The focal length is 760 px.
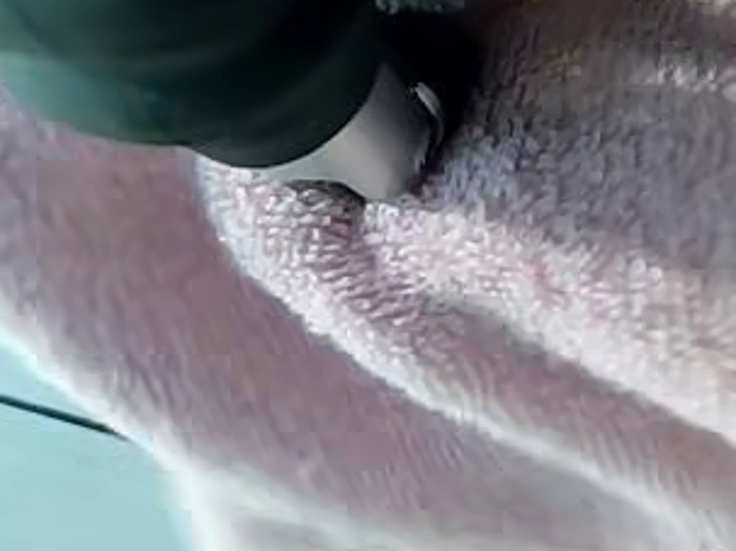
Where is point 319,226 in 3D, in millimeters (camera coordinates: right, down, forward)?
(-6, -6, 101)

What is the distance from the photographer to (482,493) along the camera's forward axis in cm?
11.9

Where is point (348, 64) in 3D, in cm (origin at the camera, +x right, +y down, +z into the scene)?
(-0.2, -2.4, 8.7)

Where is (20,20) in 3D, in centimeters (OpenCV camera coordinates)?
(-2.5, -1.9, 5.9)

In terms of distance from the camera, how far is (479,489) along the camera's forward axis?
11.8 cm

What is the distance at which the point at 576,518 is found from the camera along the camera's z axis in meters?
0.133

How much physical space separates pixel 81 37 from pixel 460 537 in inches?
3.91

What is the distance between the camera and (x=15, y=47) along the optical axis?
63 millimetres

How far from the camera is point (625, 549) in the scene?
0.478 ft

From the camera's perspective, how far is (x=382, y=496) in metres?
0.116

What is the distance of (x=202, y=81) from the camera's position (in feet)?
0.226

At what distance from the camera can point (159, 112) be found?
2.89 inches

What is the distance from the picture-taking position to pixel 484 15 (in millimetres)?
105

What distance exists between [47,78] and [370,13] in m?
0.036
